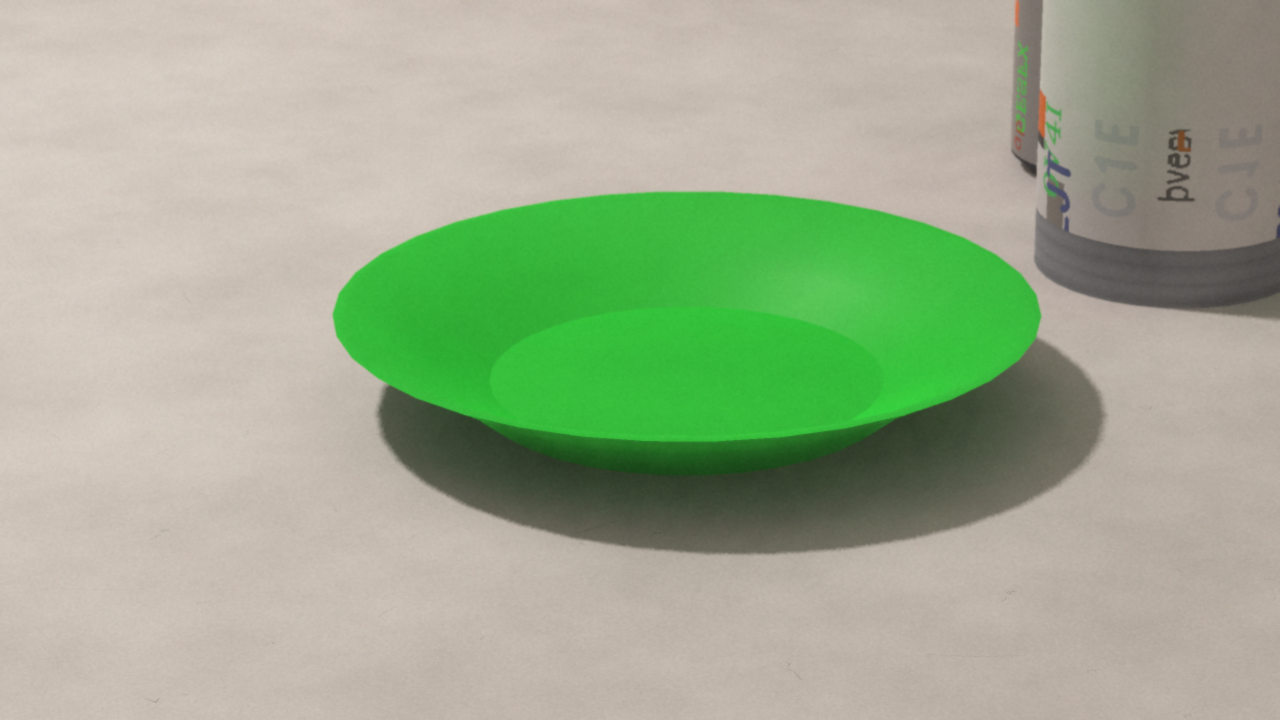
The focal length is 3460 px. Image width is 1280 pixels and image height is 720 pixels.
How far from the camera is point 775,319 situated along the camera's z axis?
83.3cm

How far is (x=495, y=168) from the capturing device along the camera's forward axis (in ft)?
3.131

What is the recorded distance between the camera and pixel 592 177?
946mm

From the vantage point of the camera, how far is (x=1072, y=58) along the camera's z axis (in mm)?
842

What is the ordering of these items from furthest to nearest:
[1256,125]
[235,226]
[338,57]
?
[338,57] → [235,226] → [1256,125]

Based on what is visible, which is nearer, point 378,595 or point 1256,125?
point 378,595

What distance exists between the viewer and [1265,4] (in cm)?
82.5

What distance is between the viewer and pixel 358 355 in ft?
2.507

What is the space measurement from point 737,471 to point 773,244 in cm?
11.1

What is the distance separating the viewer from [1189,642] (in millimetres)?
678

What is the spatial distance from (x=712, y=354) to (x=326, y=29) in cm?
31.3

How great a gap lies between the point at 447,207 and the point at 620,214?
0.260ft

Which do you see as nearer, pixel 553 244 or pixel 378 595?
pixel 378 595

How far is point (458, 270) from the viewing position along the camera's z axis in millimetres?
832

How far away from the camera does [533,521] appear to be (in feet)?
2.406

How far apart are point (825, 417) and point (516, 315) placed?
92 millimetres

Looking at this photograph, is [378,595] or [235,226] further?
[235,226]

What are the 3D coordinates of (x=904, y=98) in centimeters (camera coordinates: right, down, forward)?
(7.7, -7.6, 101.2)

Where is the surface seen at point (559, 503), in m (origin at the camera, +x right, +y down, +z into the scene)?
(-0.017, 0.031, 0.742)

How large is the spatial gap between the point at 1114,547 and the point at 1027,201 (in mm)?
221

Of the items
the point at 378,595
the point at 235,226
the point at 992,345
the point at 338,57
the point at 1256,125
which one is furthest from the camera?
the point at 338,57

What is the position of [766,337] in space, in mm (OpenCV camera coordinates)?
(30, -5, 822)

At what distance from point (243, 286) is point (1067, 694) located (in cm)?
29.0
